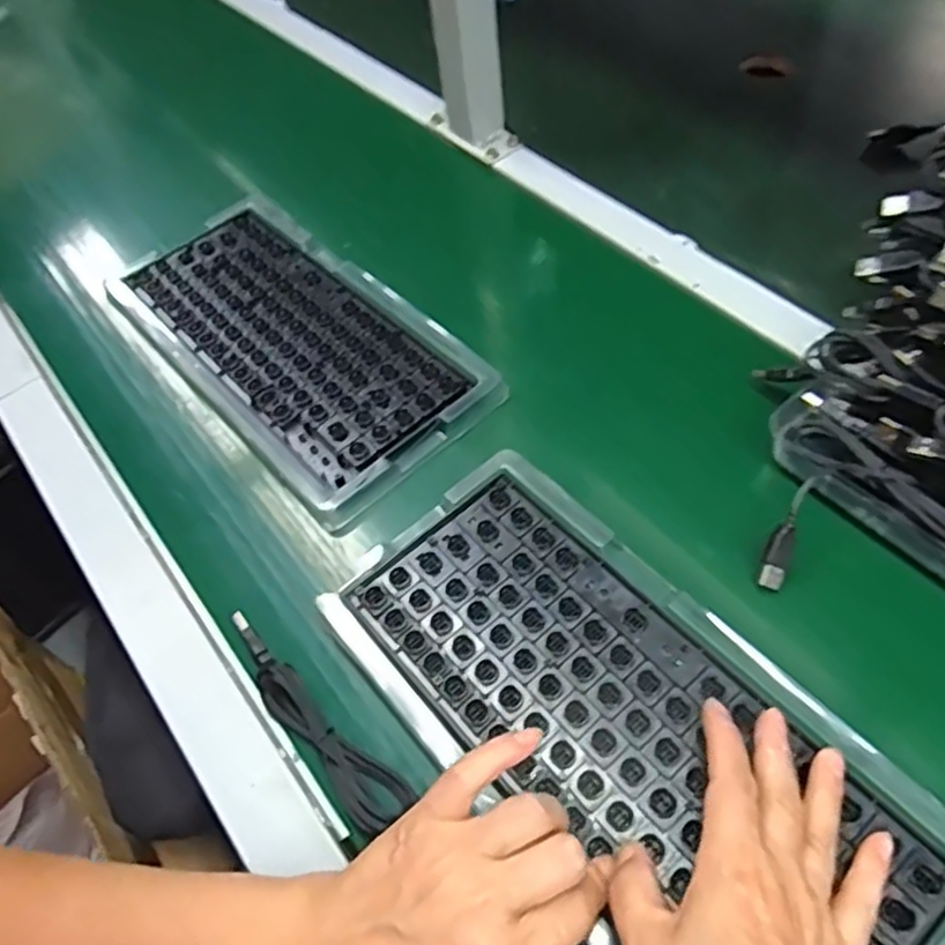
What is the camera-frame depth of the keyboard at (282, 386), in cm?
58.0
